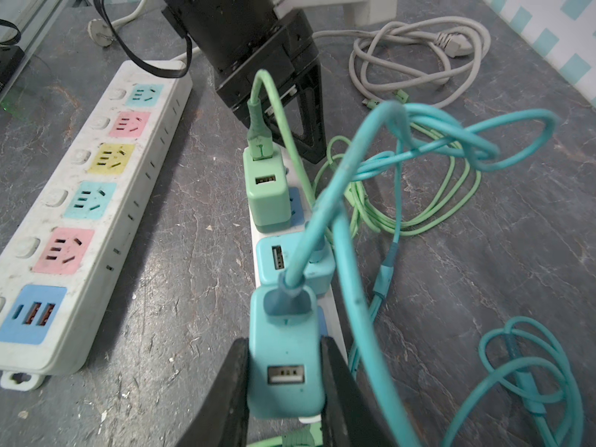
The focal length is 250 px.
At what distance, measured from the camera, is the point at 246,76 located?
14.2cm

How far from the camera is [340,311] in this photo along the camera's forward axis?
19.1cm

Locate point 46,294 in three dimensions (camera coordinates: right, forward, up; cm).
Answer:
(-17.3, 16.4, -4.6)

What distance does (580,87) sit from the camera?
1.099 feet

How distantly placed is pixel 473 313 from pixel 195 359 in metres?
0.203

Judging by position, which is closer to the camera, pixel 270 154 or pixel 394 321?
pixel 270 154

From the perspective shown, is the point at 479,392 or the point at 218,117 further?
the point at 218,117

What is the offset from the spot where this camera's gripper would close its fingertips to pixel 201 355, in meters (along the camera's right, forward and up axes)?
(-0.063, 0.081, -0.040)

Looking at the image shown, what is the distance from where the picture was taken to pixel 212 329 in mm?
185

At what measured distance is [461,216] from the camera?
8.97 inches

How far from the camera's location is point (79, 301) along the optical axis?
0.540 feet

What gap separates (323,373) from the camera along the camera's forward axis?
8.7 cm

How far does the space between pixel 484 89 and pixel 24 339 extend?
18.75 inches

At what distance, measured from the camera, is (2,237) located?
0.215 meters

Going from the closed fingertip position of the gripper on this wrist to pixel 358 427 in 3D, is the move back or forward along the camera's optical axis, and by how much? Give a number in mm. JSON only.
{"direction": "back", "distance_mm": 33}

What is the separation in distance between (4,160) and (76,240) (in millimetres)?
186

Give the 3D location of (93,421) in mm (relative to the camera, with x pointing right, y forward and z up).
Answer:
(-132, 159, -120)

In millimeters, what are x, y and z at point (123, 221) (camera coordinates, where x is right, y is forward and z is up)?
(-144, 198, 2)

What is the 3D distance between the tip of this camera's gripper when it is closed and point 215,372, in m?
0.104

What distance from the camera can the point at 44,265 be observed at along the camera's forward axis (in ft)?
0.569

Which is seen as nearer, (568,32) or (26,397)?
(26,397)

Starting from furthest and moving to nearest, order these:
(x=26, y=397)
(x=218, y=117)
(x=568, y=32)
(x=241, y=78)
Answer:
1. (x=568, y=32)
2. (x=218, y=117)
3. (x=26, y=397)
4. (x=241, y=78)

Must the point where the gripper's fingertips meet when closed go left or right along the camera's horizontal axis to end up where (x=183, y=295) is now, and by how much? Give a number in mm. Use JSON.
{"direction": "left", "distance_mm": 85}

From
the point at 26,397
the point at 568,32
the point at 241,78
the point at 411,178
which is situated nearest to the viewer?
the point at 241,78

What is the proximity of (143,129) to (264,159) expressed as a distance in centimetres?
16.0

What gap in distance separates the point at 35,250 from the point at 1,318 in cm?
4.5

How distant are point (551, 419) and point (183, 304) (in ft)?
0.824
